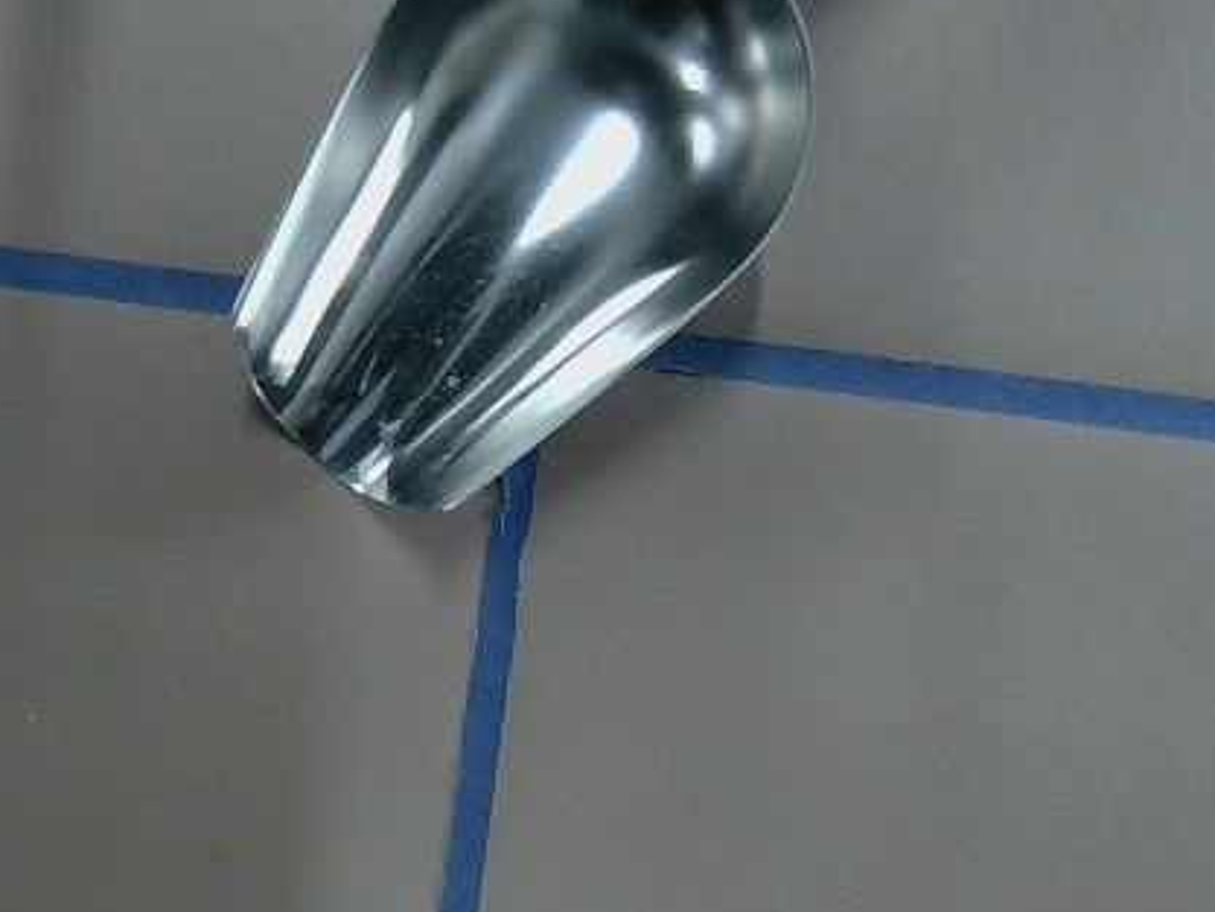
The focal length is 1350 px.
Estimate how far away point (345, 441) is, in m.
0.324
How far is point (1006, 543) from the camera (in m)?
0.330
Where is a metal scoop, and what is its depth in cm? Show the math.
Location: (563, 150)
Edge pixels: (368, 56), (742, 265)
Size in the image = √((742 − 368)² + (265 − 56)²) = 428 px
Real size ≈ 9.5 cm
Depth = focal length × real size ÷ size in the image = 1350 × 9.5 ÷ 428 = 30.0 cm
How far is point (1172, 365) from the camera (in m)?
0.328
